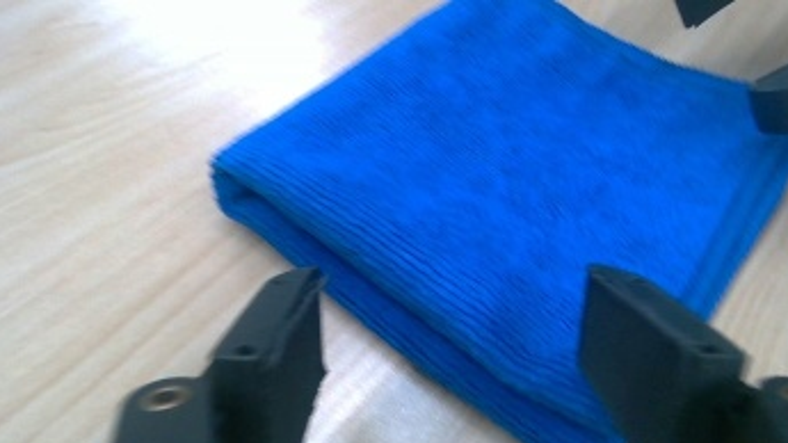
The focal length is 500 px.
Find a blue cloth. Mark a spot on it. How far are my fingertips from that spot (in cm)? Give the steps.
Where the fingertips would meet: pixel (445, 306), depth ≈ 11.4 cm
Blue cloth: pixel (515, 154), depth ≈ 16.6 cm
Forward = object depth - fingertip depth = 16.6 - 11.4 = 5.2 cm
Right of the fingertips ≈ 2.8 cm
Down from the fingertips ≈ -4.8 cm
Straight-line distance = √(forward² + right² + down²) = √(5.2² + 2.8² + (-4.8)²) = 7.6 cm
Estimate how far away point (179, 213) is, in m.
0.176
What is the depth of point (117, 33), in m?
0.235
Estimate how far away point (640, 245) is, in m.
0.152
